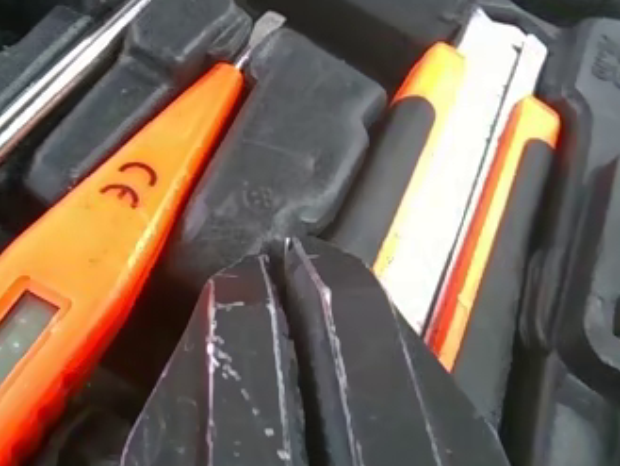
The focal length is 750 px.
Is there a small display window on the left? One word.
Yes
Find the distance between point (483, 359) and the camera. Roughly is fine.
0.11 metres
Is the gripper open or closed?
The gripper is closed or very nearly closed.
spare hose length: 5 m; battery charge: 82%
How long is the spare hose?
5 m
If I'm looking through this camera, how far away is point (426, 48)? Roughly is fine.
0.14 metres
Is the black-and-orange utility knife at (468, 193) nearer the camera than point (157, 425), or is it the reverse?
Point (157, 425)
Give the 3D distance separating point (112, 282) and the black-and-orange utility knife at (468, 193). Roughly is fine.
0.06 metres
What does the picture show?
Black gripper jaws are above a black molded tool case holding an orange tester with a flat screwdriver tip and a black-and-orange utility knife.
